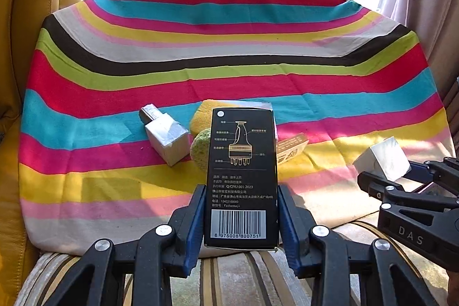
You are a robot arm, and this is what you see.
Comparing how far the black box seen at (241, 215) and the brightly striped cloth seen at (343, 75) are from the camera, the farther is the brightly striped cloth.
The black box seen at (241, 215) is approximately 4 cm in width.
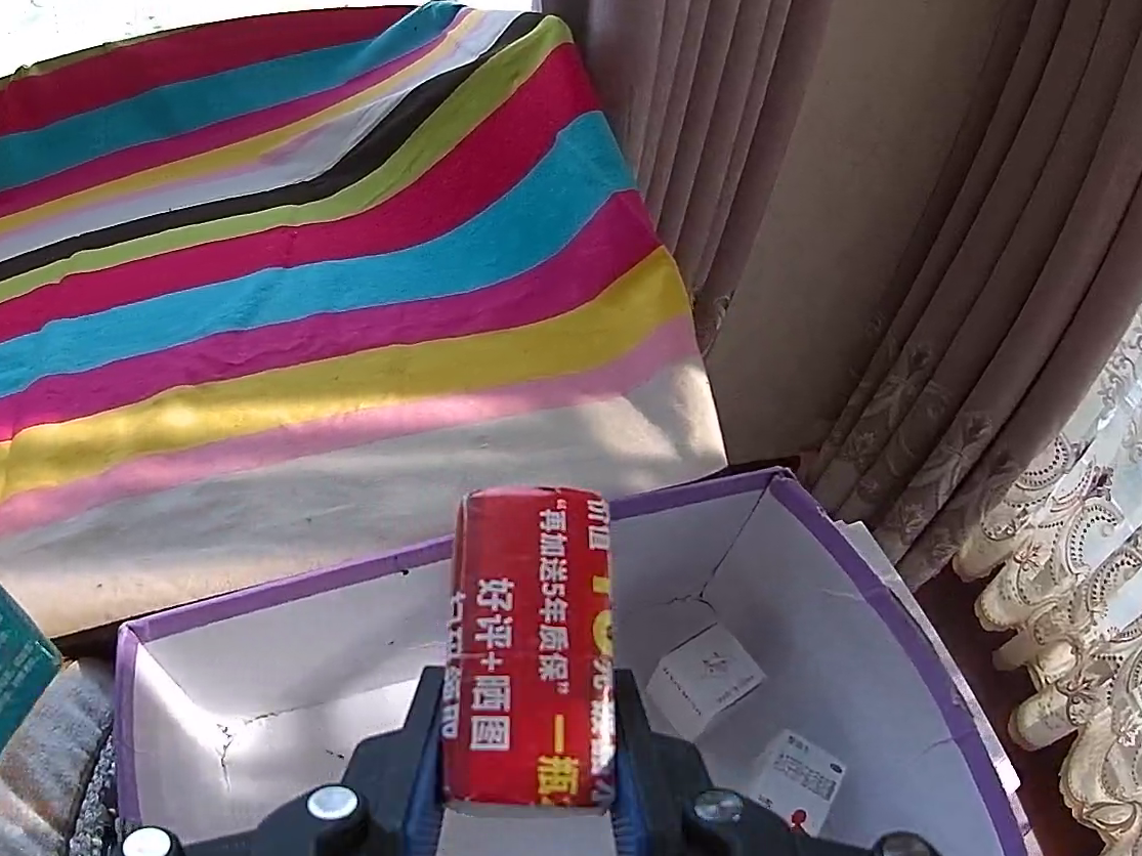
Comparing how far the striped multicoloured cloth seen at (215, 306) and the red-and-white packet seen at (529, 726) are from the camera, the farther is the striped multicoloured cloth.
The red-and-white packet seen at (529, 726) is approximately 3 cm in width.
